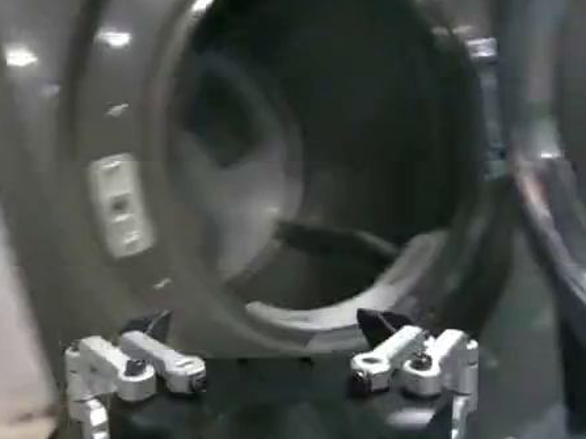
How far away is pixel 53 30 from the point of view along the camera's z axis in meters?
0.316

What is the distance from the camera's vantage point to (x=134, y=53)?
1.148 feet

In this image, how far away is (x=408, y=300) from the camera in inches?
21.96

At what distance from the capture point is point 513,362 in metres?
0.643

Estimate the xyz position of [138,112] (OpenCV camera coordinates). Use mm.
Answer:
(-132, -92, 357)

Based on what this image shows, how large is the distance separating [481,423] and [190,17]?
2.039ft

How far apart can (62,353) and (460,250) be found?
467 millimetres

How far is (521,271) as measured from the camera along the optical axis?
25.74 inches

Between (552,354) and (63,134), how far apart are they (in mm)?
726

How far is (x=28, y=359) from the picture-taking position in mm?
956

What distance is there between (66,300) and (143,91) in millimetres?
187

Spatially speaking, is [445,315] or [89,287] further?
[445,315]

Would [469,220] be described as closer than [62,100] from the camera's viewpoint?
No

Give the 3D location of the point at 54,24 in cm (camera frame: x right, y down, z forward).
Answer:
(-18.5, -15.2, 31.6)

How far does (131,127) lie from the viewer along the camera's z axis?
0.357m

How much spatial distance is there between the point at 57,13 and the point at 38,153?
0.358ft

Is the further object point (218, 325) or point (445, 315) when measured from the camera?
point (445, 315)

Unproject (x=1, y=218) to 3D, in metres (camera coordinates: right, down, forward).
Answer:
(-0.232, -0.001, 0.322)

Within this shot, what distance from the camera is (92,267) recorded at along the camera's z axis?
0.347 metres

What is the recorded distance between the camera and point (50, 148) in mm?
322

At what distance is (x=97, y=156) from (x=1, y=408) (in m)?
0.686
